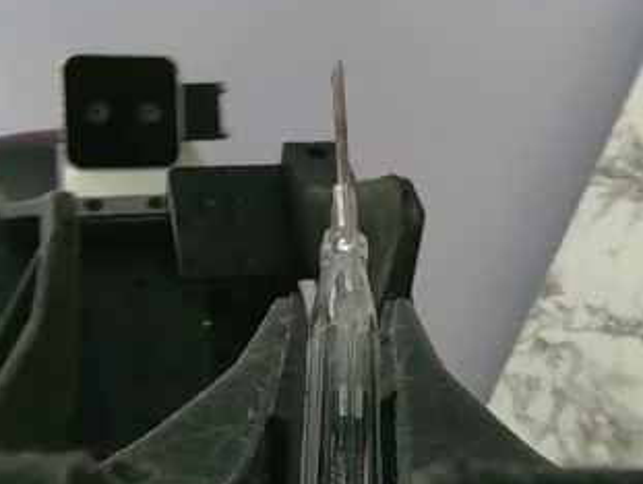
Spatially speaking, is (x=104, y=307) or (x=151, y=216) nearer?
(x=104, y=307)

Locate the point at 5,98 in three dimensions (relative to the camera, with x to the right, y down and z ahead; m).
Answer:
(-0.262, -0.120, 0.690)

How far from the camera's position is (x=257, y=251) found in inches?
10.33

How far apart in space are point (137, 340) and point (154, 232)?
0.049m

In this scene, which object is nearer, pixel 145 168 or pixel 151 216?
pixel 151 216

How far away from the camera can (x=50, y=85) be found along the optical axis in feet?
2.281

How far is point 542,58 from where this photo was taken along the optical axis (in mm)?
772

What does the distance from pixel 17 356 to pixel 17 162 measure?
0.088 metres

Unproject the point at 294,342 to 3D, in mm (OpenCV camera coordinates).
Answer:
(-4, 15, 122)

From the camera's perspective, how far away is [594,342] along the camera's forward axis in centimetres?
64.6

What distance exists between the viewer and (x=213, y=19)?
0.713 meters

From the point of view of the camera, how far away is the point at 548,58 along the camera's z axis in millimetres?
773

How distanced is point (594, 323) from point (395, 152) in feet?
0.789

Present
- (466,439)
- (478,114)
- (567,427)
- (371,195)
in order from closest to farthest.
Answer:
(466,439), (371,195), (567,427), (478,114)

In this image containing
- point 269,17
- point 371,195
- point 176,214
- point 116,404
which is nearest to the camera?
point 371,195

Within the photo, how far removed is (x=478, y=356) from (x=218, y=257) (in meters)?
0.587

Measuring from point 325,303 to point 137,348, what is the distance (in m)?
0.111

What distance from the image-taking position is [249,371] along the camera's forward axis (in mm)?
110

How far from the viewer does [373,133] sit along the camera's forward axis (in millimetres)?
752

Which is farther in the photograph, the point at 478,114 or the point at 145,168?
the point at 478,114

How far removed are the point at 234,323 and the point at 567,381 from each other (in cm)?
47.0

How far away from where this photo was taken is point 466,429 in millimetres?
87

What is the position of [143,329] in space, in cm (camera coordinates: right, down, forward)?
(-5.1, 2.5, 23.9)
